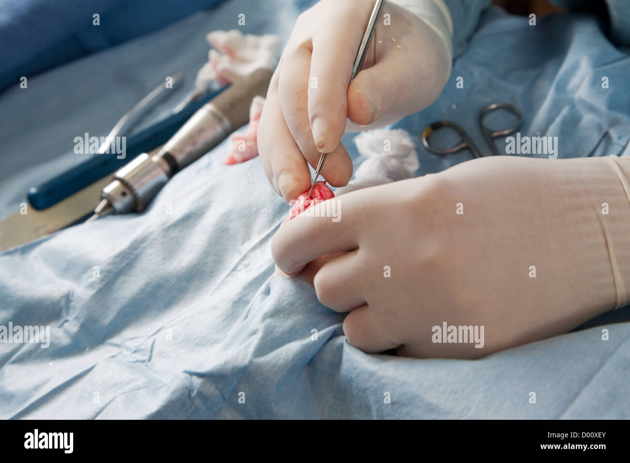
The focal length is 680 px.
Q: gripper aperture needed for the stainless steel tool located at x=182, y=147?
A: 2.1 cm.
Q: From this vantage point, how far off is the stainless steel tool located at x=182, y=147?
A: 44.6 cm.
